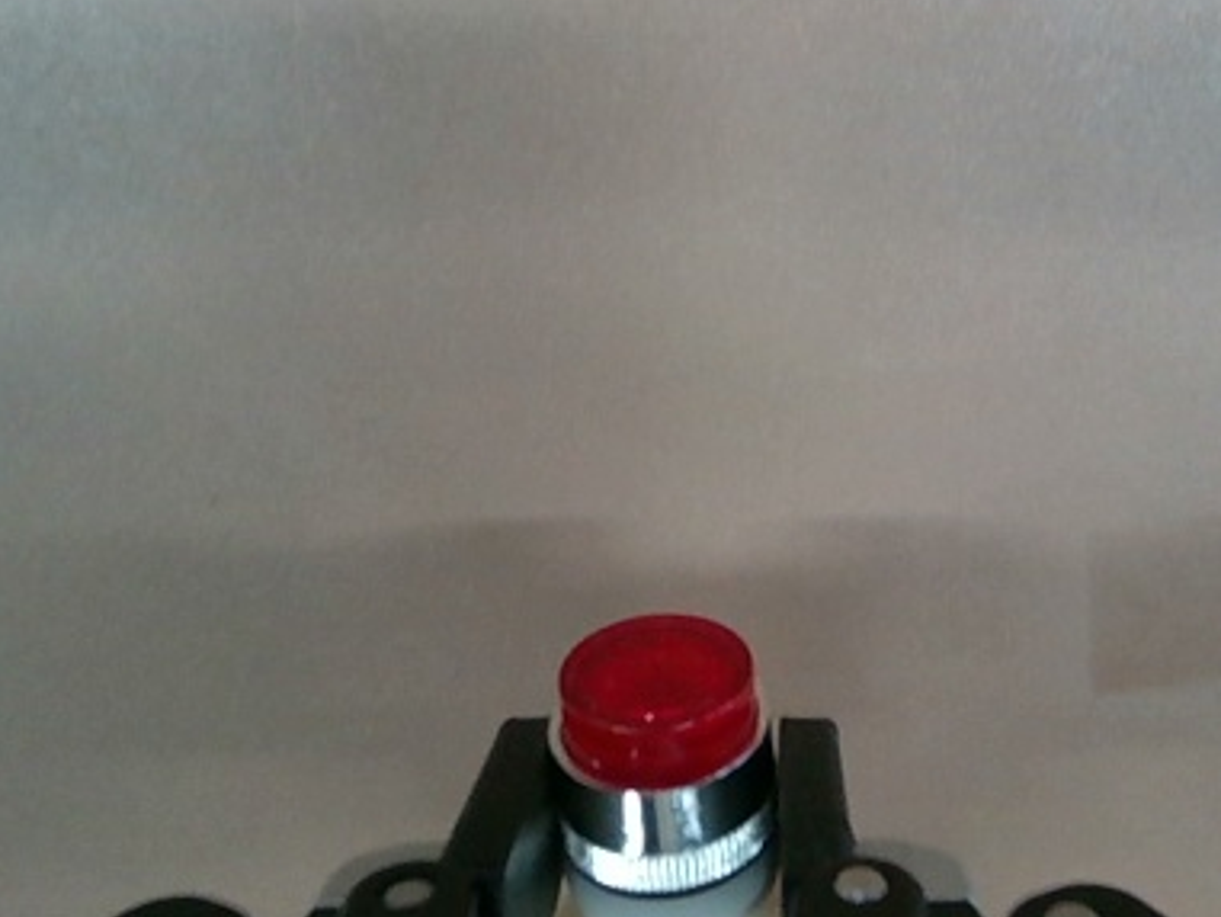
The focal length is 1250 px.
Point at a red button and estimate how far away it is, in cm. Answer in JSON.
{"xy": [655, 690], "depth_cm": 14.2}
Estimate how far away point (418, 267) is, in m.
0.187
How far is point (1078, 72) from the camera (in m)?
0.186
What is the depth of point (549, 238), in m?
0.187
